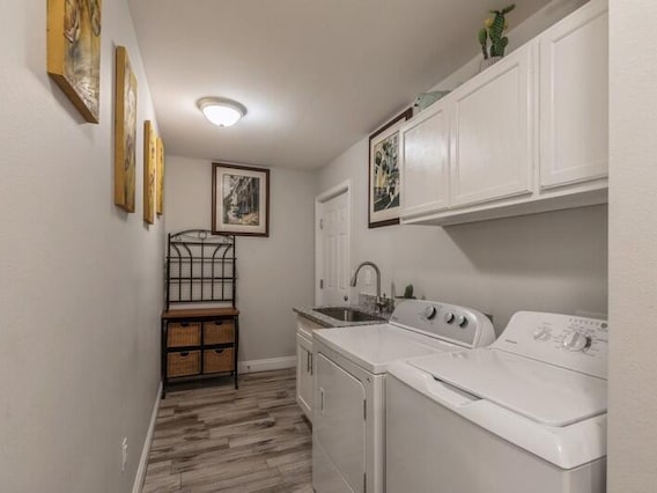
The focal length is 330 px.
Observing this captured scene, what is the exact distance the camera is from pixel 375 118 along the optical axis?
2725 millimetres

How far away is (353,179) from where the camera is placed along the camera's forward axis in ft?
11.0

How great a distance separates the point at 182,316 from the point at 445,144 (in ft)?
9.45

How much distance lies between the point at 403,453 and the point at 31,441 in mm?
1004

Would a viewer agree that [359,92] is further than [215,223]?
No

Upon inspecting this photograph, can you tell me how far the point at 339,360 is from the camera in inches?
61.6

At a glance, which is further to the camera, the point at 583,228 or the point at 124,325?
the point at 124,325

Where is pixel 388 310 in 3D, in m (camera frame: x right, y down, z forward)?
(0.46, 0.50, 2.56)

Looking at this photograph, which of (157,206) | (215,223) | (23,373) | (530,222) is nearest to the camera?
(23,373)

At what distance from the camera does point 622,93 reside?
644 millimetres

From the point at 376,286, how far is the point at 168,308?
229 centimetres

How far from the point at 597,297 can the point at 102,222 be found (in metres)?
1.85

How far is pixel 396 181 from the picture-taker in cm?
257

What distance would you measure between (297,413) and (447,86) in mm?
2757

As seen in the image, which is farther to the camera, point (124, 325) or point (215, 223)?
point (215, 223)

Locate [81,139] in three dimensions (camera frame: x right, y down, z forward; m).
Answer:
(-0.69, -0.30, 0.97)

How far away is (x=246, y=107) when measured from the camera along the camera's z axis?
2.58m

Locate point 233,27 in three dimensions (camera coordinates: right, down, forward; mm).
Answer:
(-480, -1109, 1707)

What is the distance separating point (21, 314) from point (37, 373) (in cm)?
15

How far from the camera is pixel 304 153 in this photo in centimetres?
365

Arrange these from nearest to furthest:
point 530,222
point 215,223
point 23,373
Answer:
point 23,373 → point 530,222 → point 215,223

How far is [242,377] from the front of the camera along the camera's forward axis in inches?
148

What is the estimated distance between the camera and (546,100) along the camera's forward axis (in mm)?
1106
